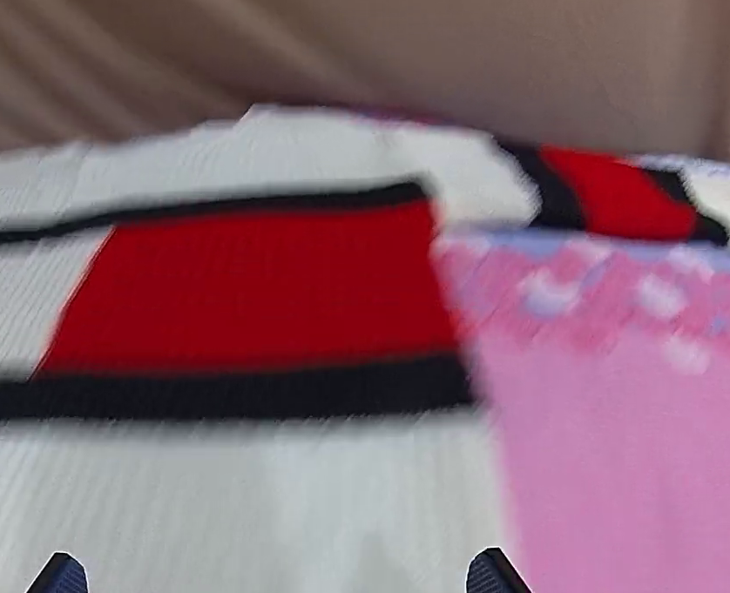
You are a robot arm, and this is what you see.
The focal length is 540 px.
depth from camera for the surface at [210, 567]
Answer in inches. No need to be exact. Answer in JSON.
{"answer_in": 5}
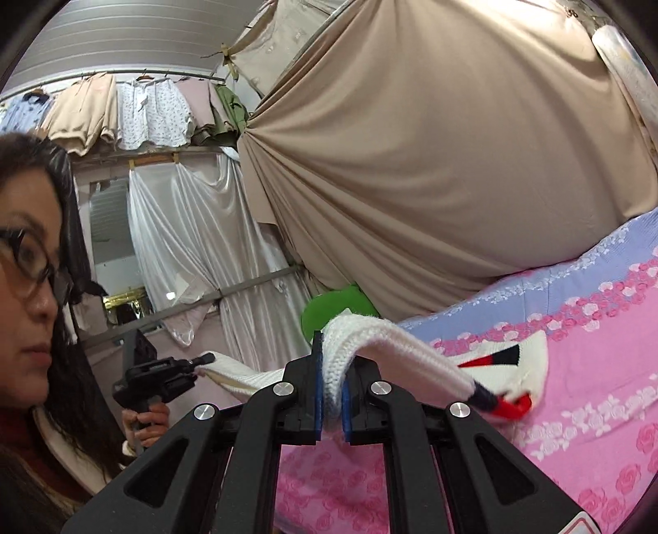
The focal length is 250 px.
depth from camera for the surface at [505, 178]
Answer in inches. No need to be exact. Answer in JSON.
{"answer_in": 19}
